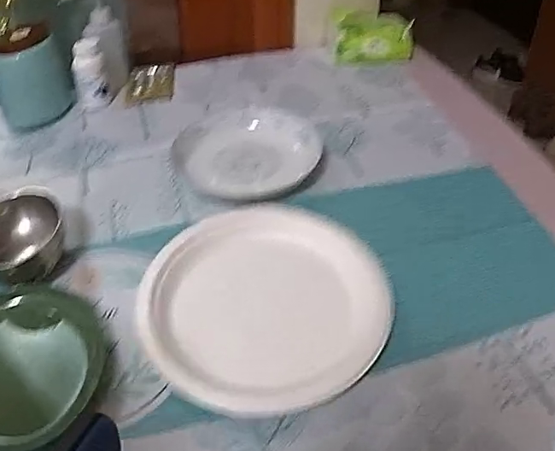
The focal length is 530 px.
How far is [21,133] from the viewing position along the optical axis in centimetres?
69.8

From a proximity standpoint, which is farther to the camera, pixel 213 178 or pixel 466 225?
pixel 213 178

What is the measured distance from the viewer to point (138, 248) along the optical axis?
52.4 cm

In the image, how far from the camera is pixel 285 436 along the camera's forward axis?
1.229 ft

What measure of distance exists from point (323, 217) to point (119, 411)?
0.287m

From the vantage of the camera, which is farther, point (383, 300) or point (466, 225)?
point (466, 225)

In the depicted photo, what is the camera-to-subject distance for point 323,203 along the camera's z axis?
56.8 centimetres

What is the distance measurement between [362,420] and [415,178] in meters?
0.317

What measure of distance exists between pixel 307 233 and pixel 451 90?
0.406m

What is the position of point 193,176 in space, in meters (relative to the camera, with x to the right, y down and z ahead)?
(-0.098, -0.057, 0.602)

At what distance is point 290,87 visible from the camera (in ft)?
2.492

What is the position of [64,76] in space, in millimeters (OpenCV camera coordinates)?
(-317, -221, 705)

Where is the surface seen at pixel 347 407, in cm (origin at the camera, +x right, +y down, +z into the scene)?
(5.3, 14.3, 39.0)

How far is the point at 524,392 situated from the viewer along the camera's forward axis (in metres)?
0.390

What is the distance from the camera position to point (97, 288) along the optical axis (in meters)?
0.486

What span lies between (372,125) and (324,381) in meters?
0.396

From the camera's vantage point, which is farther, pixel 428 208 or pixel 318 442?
pixel 428 208

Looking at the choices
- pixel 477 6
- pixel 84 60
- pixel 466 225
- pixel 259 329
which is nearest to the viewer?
pixel 259 329

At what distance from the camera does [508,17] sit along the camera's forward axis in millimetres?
2745

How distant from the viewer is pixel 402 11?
3.034 meters

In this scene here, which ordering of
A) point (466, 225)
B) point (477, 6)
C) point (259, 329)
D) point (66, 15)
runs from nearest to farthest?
point (259, 329) → point (466, 225) → point (66, 15) → point (477, 6)

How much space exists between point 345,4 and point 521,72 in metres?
1.856

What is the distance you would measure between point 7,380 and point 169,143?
0.363 metres
